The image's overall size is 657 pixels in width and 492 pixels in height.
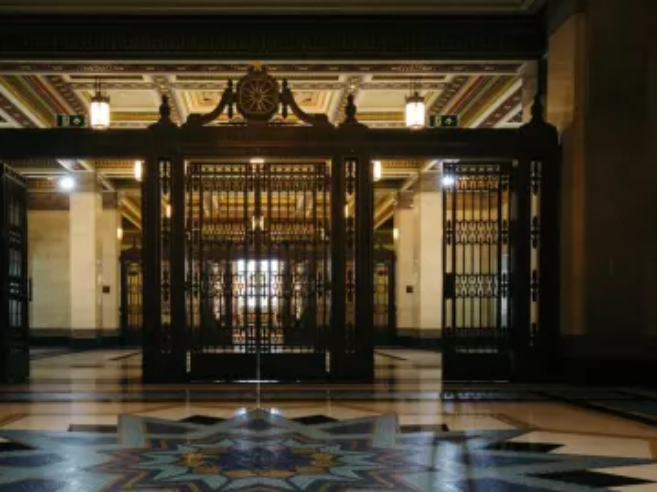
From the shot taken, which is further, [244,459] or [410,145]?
[410,145]

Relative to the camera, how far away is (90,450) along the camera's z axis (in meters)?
3.35

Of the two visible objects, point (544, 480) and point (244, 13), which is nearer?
point (544, 480)

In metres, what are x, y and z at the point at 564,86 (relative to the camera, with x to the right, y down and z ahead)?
(2.45, -1.65, 7.35)

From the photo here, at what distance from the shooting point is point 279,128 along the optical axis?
729 centimetres

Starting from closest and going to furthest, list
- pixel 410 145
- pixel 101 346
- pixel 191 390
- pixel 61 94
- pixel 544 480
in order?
pixel 544 480, pixel 191 390, pixel 410 145, pixel 61 94, pixel 101 346

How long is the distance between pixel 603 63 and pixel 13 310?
665 cm

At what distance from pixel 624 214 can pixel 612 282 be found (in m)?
0.67

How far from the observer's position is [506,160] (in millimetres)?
7573

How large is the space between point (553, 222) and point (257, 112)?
11.0ft

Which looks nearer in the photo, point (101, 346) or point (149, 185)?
point (149, 185)

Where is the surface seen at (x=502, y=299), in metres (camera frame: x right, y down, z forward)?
(2.05, 0.65, 8.16)

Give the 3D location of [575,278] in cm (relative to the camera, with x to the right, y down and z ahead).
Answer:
(246, 35, 693)

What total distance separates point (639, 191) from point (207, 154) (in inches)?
173

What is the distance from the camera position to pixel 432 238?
49.6 ft

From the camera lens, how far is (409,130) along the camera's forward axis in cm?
745

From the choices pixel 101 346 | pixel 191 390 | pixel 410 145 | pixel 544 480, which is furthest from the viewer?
pixel 101 346

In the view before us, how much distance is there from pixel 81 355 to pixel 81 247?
12.3ft

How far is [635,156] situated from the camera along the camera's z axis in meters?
6.88

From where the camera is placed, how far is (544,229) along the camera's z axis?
7322 mm

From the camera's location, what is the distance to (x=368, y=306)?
7314 mm

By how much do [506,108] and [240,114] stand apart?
5.65 metres

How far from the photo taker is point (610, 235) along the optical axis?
6834mm
